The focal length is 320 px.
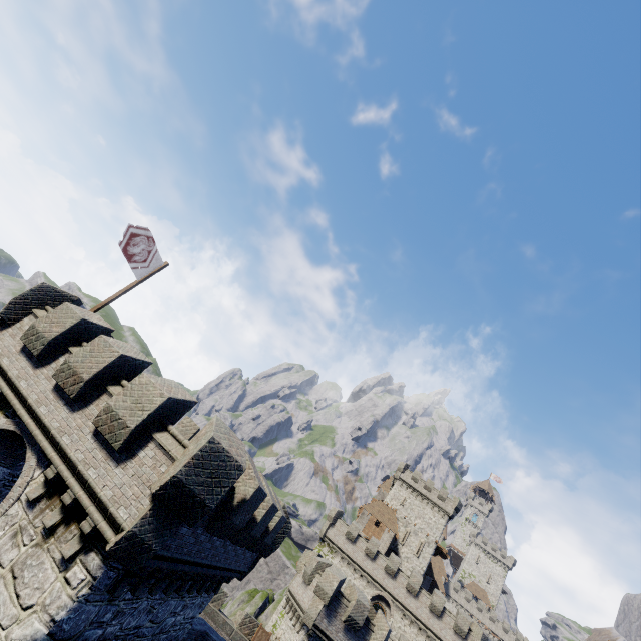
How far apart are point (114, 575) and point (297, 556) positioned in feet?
280

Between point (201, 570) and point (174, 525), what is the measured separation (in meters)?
4.60

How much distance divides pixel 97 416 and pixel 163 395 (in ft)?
6.17

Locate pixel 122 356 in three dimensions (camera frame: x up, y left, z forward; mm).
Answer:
(-1128, 6278, 10172)

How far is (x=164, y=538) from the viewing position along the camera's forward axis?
7645mm

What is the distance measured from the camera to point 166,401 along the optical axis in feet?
29.7

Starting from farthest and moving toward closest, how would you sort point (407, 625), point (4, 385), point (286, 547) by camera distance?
point (286, 547) > point (407, 625) > point (4, 385)

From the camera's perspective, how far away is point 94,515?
7742mm

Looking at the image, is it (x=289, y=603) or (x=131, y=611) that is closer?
(x=131, y=611)

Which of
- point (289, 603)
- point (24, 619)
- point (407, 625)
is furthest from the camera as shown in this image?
point (407, 625)

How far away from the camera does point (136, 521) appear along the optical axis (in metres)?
7.43

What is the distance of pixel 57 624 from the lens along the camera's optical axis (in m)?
6.94

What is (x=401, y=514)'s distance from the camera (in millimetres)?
55250

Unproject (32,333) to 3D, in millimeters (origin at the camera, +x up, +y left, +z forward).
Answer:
(-430, 9883, 11000)

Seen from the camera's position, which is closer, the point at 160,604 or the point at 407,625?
the point at 160,604

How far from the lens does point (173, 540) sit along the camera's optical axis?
8.20m

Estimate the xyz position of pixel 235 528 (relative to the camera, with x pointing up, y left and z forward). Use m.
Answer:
(-6.53, 2.66, 10.07)

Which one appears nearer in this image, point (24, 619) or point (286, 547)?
point (24, 619)

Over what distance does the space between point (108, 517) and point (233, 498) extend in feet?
10.8

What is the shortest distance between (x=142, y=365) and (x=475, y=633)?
48815mm

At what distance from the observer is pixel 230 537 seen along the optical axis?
11289 mm

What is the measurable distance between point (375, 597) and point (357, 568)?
3.54 m

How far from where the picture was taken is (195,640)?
17.5 meters
